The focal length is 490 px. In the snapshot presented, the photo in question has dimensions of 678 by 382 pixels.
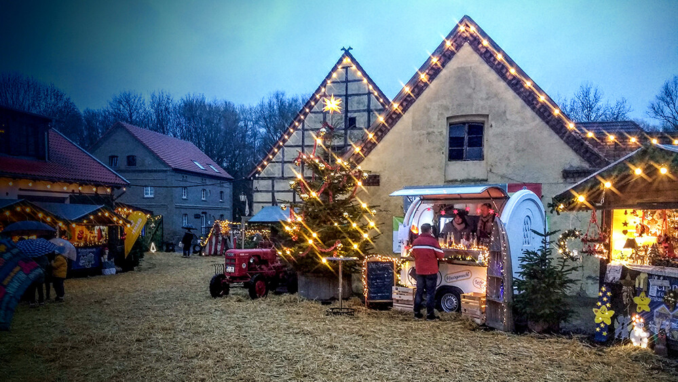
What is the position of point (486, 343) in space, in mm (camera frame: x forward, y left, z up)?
(7828, -2347, -2417)

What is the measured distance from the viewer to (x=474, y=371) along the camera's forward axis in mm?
6410

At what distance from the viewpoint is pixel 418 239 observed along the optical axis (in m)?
10.1

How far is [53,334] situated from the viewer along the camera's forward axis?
28.3ft

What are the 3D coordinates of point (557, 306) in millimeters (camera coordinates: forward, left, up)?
(8234, -3646, -1931)

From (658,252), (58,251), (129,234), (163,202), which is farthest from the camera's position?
(163,202)

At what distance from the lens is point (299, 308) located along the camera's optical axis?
1100cm

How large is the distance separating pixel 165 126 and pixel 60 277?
4377 cm

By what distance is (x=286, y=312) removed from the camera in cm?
1066

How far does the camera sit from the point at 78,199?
21641 mm

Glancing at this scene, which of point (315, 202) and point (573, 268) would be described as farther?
point (315, 202)

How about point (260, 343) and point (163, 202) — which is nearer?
point (260, 343)

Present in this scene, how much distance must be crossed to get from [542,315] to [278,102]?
49679 millimetres

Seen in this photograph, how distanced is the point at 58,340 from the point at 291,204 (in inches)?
237

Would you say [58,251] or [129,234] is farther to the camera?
[129,234]

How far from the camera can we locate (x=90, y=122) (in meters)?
48.1

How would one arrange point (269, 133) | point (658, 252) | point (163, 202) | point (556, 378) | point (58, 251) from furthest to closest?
point (269, 133) > point (163, 202) > point (58, 251) > point (658, 252) > point (556, 378)

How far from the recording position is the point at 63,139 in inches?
984

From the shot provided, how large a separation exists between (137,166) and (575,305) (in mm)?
32287

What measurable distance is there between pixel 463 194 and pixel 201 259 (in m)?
17.5

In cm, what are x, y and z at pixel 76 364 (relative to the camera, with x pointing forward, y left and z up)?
(677, 360, -238)

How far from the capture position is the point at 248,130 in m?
54.7

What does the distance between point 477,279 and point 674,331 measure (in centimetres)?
367
